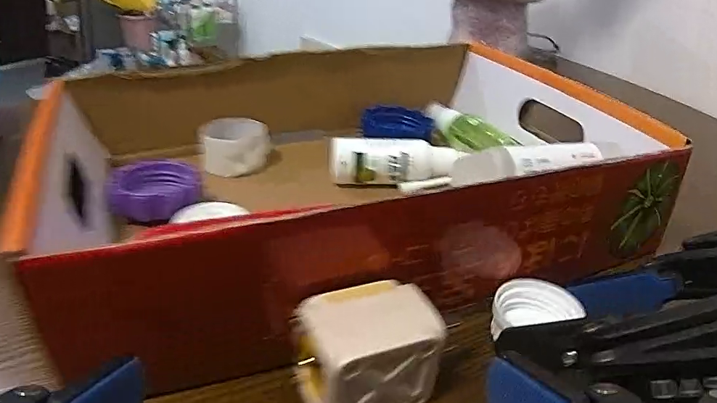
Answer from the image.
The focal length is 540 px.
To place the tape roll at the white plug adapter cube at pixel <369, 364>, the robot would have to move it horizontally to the right in the image.
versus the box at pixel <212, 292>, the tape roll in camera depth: farther
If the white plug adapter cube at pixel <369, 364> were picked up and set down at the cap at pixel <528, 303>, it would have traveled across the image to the right.
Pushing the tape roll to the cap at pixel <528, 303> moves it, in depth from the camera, closer
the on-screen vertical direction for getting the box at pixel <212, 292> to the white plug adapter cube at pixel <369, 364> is down
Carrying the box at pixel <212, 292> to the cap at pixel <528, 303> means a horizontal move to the right in the frame.
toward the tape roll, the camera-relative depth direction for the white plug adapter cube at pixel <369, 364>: farther
